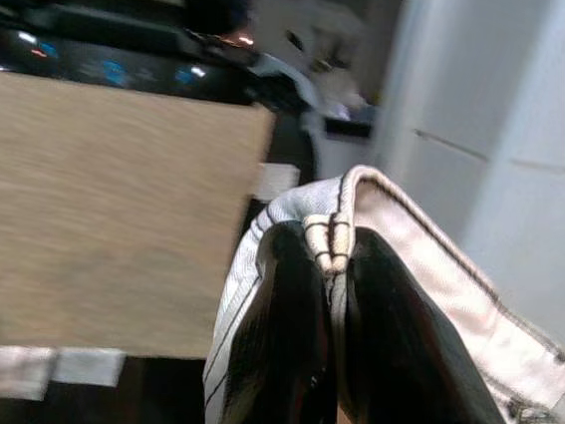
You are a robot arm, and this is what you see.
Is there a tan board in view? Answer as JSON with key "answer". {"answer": "yes"}
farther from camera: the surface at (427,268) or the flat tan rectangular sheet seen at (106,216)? flat tan rectangular sheet seen at (106,216)
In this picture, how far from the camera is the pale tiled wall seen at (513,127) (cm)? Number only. 30.6
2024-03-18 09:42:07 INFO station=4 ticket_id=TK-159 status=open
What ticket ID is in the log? TK-159
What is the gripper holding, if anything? White fabric with dark stitching
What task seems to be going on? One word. Folding
